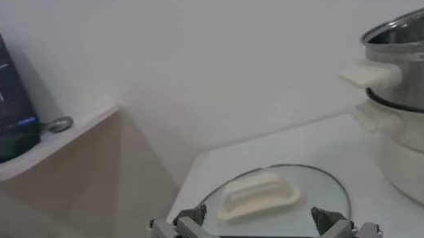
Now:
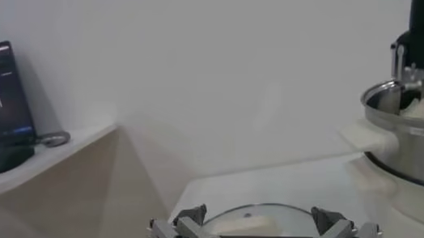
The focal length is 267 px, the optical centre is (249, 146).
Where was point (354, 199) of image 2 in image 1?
[361, 151]
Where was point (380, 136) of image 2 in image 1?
[382, 70]
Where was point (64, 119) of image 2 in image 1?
[65, 106]
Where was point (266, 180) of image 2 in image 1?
[272, 144]
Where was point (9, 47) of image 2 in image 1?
[0, 38]
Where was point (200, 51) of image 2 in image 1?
[191, 19]
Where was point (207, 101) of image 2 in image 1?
[205, 71]
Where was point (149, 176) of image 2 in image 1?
[156, 155]
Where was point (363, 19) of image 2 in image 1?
out of view
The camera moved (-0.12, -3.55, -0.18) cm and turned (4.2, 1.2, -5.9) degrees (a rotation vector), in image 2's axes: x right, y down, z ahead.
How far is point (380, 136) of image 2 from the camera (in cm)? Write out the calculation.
In image 1: (382, 70)
Lens distortion: small
With the camera's turn undone = (382, 70) rotated by (-4.2, -1.2, 5.9) degrees = (379, 105)
Parallax in y = 105 − 136 = -31 px
Pixels from centre = 105 − 146 = -41 px
Depth = (focal length × move down − pixels from centre × move ahead) / parallax = (267 × (-3.55) − (-41) × (-0.18)) / (-31) = (-947.85 − 7.38) / (-31) = -955.23 / (-31) = 30.8 cm
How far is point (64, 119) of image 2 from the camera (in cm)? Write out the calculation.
In image 1: (65, 106)
Lens distortion: small
With the camera's turn undone = (65, 106) rotated by (-4.2, -1.2, 5.9) degrees = (63, 106)
Parallax in y = 106 − 119 = -13 px
Pixels from centre = 106 − 146 = -40 px
Depth = (focal length × move down − pixels from centre × move ahead) / parallax = (267 × (-3.55) − (-40) × (-0.18)) / (-13) = (-947.85 − 7.2) / (-13) = -955.05 / (-13) = 73.5 cm
